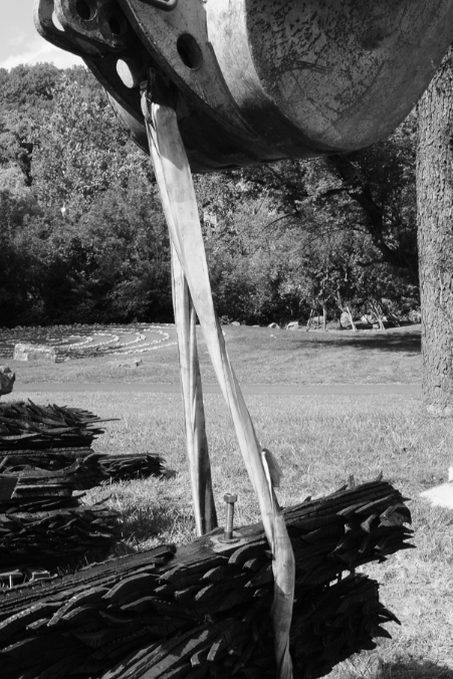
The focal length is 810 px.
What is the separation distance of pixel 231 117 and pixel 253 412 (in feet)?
26.8

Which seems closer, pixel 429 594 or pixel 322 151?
pixel 322 151

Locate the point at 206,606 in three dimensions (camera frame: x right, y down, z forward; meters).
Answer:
(-0.05, 0.70, 2.12)

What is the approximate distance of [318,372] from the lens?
19.1 meters

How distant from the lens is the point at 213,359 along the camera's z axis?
6.72 feet

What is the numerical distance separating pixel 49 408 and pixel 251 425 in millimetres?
3366

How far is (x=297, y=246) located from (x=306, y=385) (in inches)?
263

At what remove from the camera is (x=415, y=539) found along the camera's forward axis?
4330 mm

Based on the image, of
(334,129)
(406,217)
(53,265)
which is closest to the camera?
(334,129)

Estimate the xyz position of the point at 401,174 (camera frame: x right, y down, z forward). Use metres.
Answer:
(4.29, -4.05, 20.06)

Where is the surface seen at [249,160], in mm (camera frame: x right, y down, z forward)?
(61, -475, 2173)

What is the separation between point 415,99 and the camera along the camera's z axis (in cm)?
221

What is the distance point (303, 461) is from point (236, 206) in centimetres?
1509

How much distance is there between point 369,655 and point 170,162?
82.0 inches

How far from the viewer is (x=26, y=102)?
226 ft

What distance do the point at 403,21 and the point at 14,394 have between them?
1321 cm

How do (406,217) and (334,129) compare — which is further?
(406,217)

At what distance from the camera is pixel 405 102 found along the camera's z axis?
2.19m

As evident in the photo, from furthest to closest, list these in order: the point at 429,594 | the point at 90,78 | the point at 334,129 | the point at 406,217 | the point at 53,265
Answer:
the point at 90,78 → the point at 53,265 → the point at 406,217 → the point at 429,594 → the point at 334,129

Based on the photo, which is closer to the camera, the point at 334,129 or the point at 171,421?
the point at 334,129

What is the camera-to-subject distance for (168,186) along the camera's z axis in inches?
80.3

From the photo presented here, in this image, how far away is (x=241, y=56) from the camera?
1.82m

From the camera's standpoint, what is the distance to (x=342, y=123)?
6.72 feet
